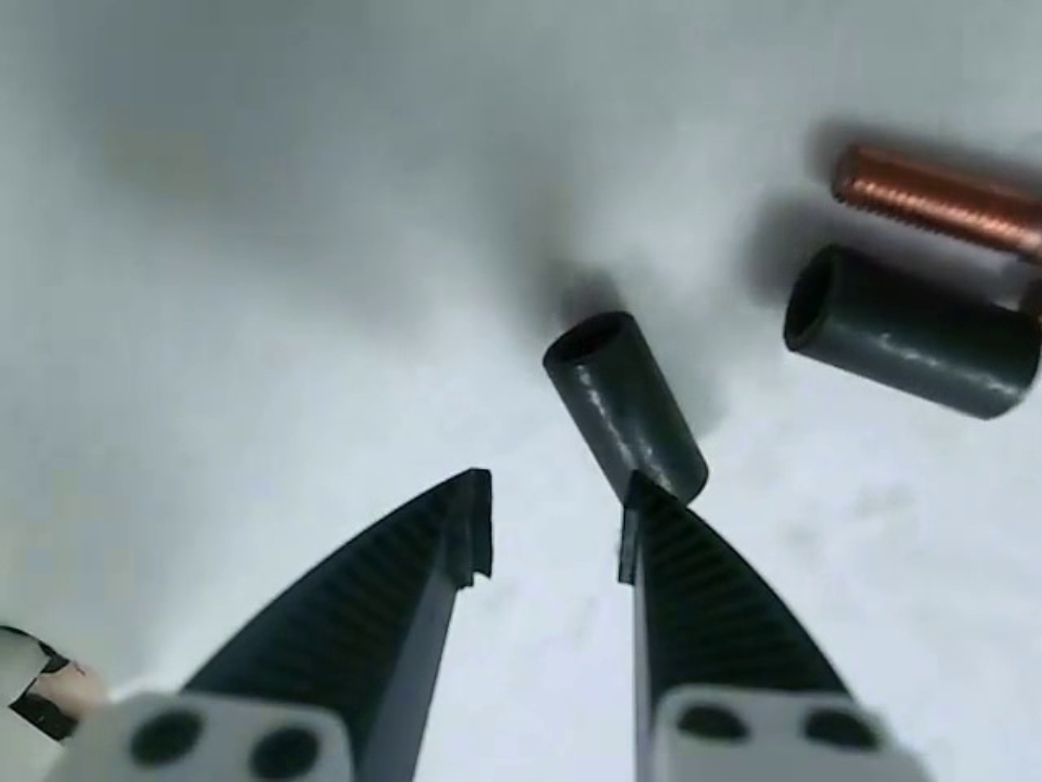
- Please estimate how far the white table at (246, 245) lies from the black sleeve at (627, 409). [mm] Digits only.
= 77
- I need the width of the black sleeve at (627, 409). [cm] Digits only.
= 1.8
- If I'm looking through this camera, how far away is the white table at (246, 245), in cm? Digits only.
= 13.7
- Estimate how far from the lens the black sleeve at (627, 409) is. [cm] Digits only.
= 12.5
